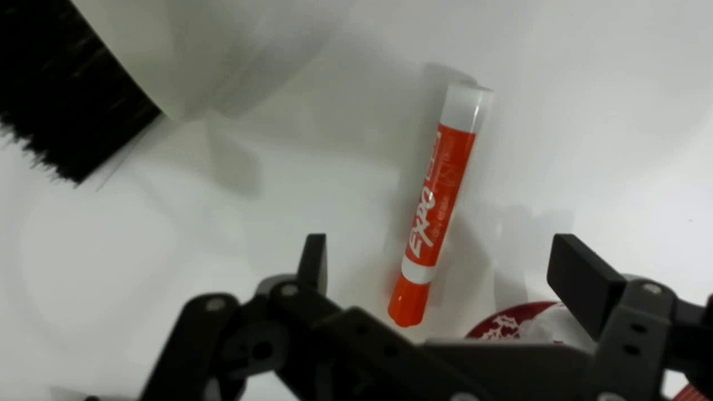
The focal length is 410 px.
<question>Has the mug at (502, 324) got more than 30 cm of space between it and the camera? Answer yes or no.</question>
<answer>No</answer>
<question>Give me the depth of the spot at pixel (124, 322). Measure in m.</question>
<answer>Roughly 0.221 m</answer>
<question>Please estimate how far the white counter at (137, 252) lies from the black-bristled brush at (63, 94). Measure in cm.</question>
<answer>Roughly 8.1 cm</answer>
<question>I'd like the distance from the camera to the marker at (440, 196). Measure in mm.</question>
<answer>Roughly 174 mm</answer>
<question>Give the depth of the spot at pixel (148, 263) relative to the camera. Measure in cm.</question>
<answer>Roughly 20.5 cm</answer>
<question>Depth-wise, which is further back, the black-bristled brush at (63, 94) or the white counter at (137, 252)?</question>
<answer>The white counter</answer>
